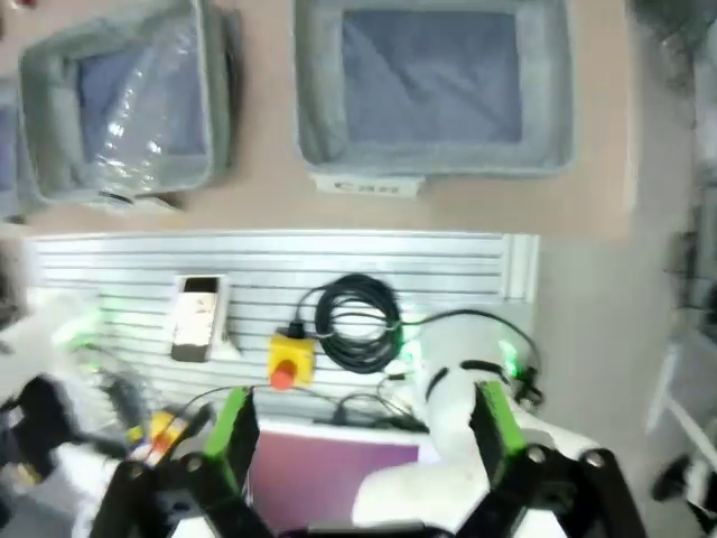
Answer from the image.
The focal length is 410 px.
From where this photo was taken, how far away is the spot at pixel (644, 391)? 1.37 m
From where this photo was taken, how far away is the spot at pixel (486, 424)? 0.12 m
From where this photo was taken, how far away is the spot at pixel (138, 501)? 0.08 m
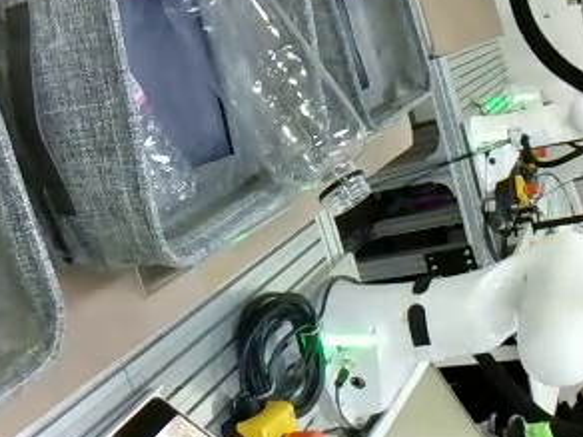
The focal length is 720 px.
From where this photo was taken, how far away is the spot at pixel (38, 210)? 0.43 m
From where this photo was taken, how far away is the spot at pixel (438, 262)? 2.23 m
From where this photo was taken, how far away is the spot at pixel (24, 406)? 0.40 m
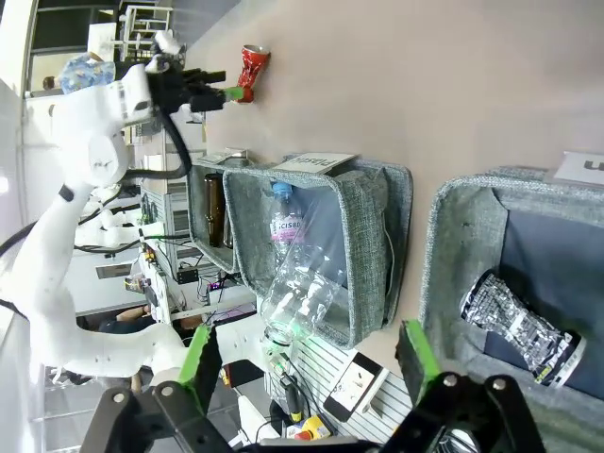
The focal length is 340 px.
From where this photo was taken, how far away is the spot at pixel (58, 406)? 3.07 m
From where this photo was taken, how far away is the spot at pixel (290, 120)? 0.57 m
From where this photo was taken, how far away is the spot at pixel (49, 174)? 4.20 m
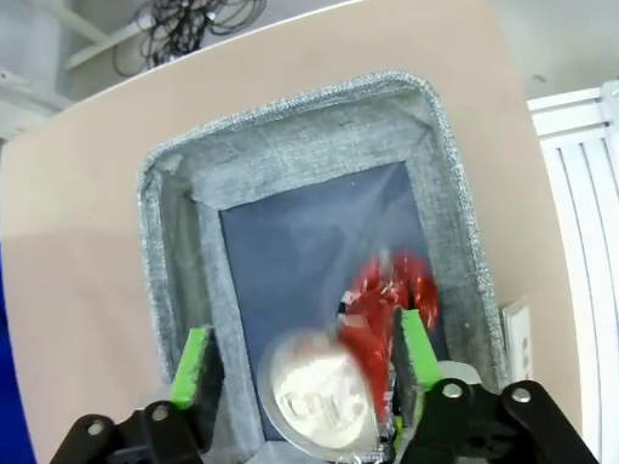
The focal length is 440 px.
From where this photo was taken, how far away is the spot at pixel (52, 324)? 0.42 m
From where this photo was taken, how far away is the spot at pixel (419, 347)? 0.12 m
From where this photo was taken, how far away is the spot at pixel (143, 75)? 0.41 m
